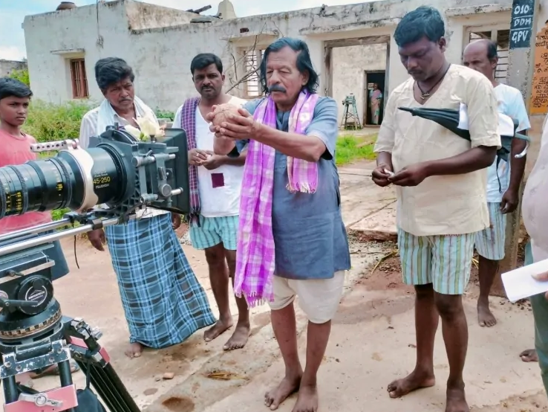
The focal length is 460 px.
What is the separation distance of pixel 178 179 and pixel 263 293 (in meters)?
0.80

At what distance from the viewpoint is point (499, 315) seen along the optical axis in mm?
3042

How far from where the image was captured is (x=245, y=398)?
7.69 ft

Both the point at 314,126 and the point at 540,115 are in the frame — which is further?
the point at 540,115

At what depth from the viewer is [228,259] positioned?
292cm

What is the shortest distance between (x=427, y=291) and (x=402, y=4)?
25.3 feet

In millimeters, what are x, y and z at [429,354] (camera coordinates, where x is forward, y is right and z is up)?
(2298, 784, -745)

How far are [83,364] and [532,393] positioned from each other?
2.09 metres

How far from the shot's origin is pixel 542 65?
10.2 ft

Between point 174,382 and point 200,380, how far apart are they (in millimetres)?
141

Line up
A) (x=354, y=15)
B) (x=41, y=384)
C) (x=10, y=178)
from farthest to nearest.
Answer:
(x=354, y=15)
(x=41, y=384)
(x=10, y=178)

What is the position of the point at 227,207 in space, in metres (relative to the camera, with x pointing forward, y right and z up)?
(2.77, -0.28, -0.01)

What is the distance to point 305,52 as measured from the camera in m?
2.01

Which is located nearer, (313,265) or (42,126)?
(313,265)

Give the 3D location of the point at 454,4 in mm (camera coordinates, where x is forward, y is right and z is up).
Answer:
(7739, 3110, 3470)

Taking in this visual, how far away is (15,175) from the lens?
46.8 inches

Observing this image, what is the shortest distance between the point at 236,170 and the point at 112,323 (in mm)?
1454

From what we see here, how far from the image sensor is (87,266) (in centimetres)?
436

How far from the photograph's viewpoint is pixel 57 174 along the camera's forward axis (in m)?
1.25

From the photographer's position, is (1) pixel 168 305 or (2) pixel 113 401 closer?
(2) pixel 113 401

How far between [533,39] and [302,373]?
268 cm

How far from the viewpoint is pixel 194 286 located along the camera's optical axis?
9.77 ft

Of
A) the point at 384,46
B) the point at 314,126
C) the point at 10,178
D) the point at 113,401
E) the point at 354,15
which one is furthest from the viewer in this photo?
the point at 384,46
